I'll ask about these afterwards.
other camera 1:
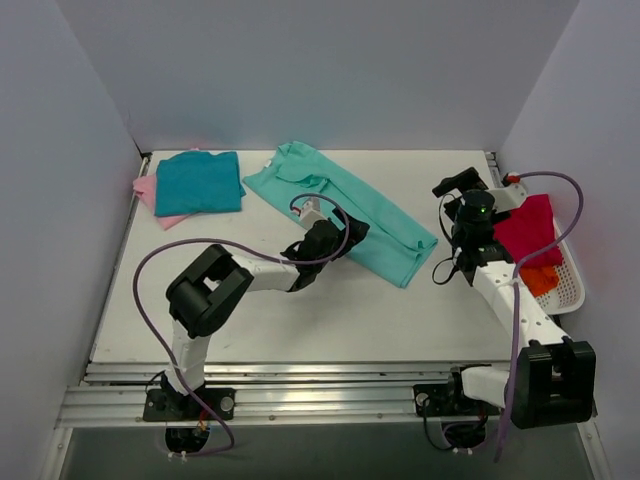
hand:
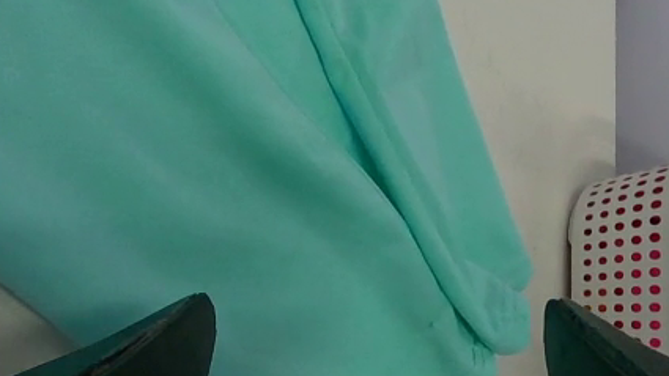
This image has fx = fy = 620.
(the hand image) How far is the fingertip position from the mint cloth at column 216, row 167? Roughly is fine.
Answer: 91 mm.
